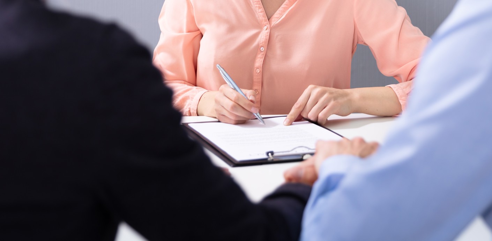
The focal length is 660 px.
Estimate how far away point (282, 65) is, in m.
1.498
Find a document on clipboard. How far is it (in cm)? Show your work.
Pixel: (260, 140)
Edges: (192, 137), (341, 138)
Span in the image = sqrt((341 - 192)^2 + (138 - 137)^2) = 149 px
True span: about 25.4 cm
Depth = focal length * true span / span in the image = 660 * 25.4 / 149 = 112.5 cm
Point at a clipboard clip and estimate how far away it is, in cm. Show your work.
Pixel: (288, 155)
Edges: (266, 155), (313, 153)
Span in the image = sqrt((313 - 266)^2 + (155 - 153)^2) = 47 px
True span: about 7.2 cm
Depth = focal length * true span / span in the image = 660 * 7.2 / 47 = 101.1 cm
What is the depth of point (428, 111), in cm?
67.7
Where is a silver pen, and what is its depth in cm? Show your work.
Pixel: (236, 88)
Edges: (217, 64), (266, 124)
Span in the image = sqrt((266 - 217)^2 + (124 - 64)^2) = 77 px
True span: about 14.9 cm
Depth = focal length * true span / span in the image = 660 * 14.9 / 77 = 127.7 cm
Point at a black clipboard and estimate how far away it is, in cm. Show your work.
Pixel: (249, 162)
Edges: (187, 133), (344, 137)
Span in the image = sqrt((344 - 187)^2 + (137 - 133)^2) = 157 px
True span: about 24.4 cm
Depth = focal length * true span / span in the image = 660 * 24.4 / 157 = 102.6 cm
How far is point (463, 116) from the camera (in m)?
0.672
